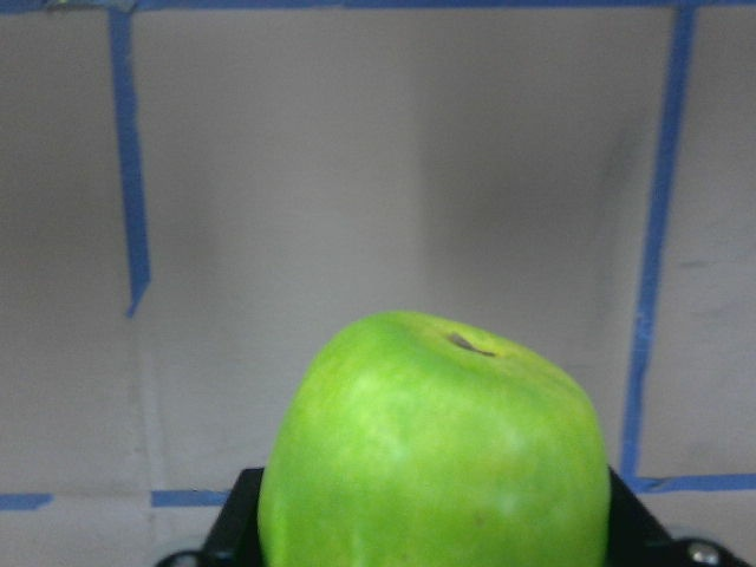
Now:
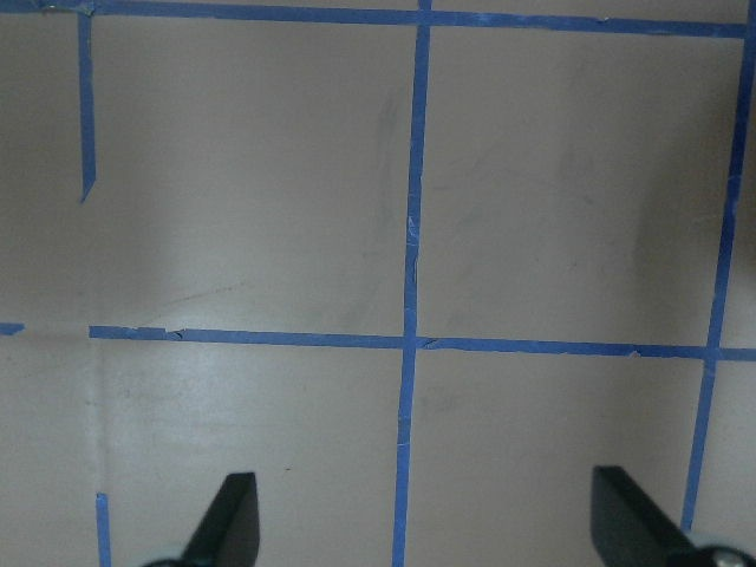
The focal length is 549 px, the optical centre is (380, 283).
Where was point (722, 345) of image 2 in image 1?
out of view
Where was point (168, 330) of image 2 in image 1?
hidden
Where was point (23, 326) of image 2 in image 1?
[51, 497]
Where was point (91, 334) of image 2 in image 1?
[155, 503]
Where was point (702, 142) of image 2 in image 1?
out of view
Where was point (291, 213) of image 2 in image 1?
[458, 314]
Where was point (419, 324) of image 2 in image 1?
[644, 461]
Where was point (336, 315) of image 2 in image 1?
hidden
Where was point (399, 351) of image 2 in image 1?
hidden
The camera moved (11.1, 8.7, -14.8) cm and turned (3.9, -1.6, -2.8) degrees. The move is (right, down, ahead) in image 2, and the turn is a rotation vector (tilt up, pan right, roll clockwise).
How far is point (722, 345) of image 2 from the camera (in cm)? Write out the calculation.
Same point in image 1: out of view, so can't triangulate
Estimated depth ≈ 42.6 cm
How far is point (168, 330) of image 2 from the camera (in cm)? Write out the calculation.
Same point in image 1: hidden, so can't triangulate
Estimated depth ≈ 42.6 cm
